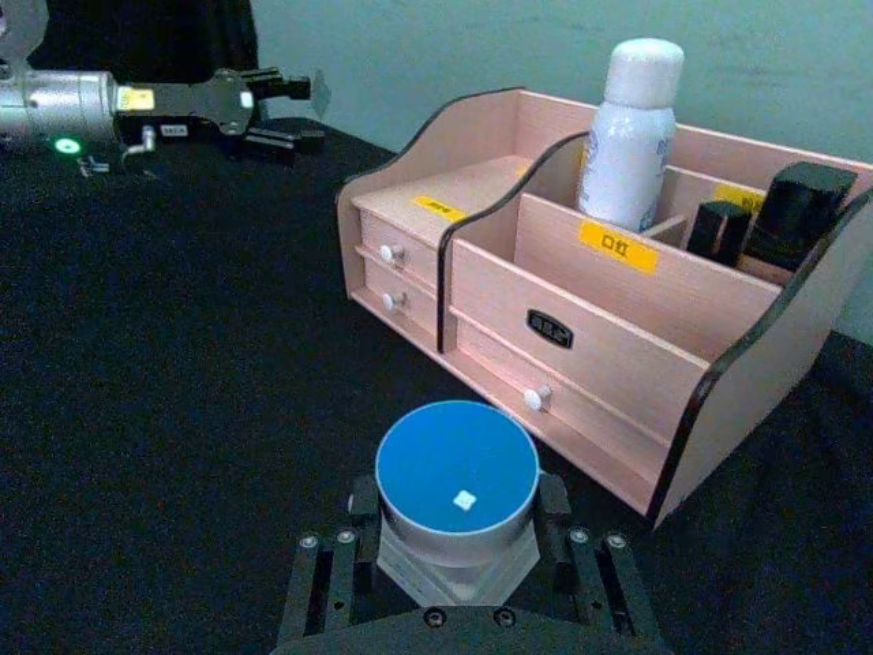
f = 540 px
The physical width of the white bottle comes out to 4.2cm.
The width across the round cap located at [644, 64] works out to 3.4cm.
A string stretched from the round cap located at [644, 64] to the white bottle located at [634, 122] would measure 2.7cm.
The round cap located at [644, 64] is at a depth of 26.4cm.
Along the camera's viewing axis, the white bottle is 27.7cm out.
